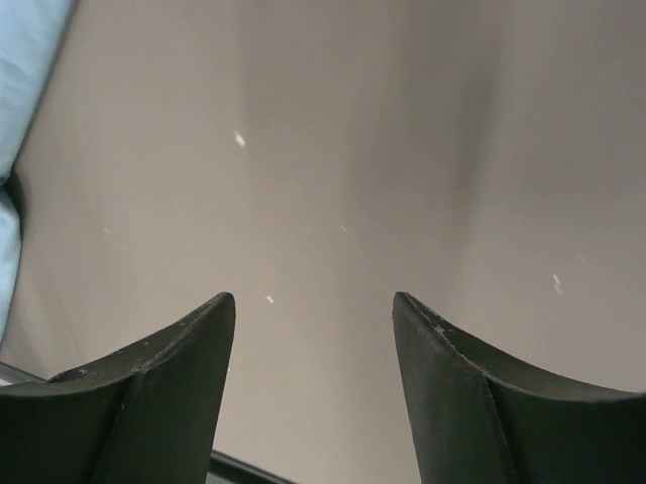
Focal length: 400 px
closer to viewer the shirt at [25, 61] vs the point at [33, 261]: the shirt at [25, 61]
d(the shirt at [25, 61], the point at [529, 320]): 34.7 cm
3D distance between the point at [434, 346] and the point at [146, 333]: 31.1 cm
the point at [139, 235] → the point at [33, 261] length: 16.1 cm
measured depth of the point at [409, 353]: 12.2 cm
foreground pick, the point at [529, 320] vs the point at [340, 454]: the point at [529, 320]
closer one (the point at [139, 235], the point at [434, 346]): the point at [434, 346]
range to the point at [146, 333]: 34.4 cm
